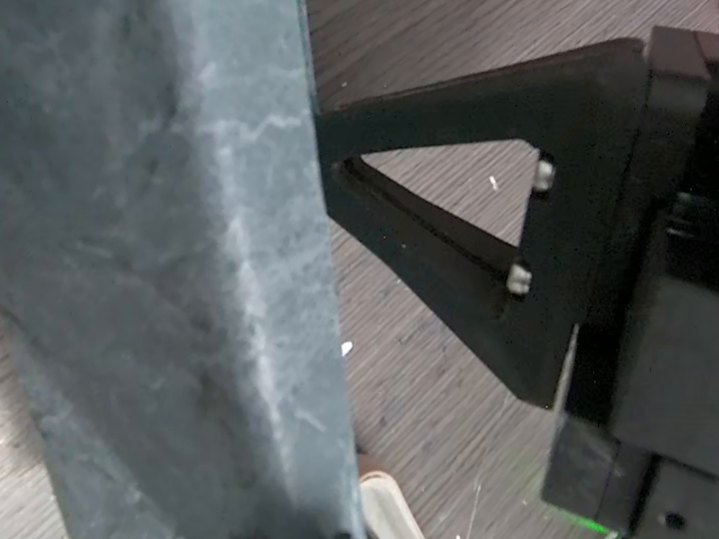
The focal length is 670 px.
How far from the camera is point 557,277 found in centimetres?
12.7

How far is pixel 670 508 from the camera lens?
0.349 feet

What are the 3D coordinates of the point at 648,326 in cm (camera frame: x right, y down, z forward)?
(3.9, 0.7, 10.0)

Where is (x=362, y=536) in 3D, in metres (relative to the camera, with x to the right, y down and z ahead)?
(0.000, 0.035, 0.098)

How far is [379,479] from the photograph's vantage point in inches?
8.62

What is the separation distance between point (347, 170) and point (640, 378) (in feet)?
0.25

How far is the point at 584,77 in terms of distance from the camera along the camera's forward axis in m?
0.12

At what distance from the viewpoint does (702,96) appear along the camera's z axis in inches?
4.50

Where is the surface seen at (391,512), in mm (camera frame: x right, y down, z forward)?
(9, 75, 234)

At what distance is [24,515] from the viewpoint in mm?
152

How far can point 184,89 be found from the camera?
64 millimetres

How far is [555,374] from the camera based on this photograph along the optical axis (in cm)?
13.3

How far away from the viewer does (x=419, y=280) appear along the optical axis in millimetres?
146
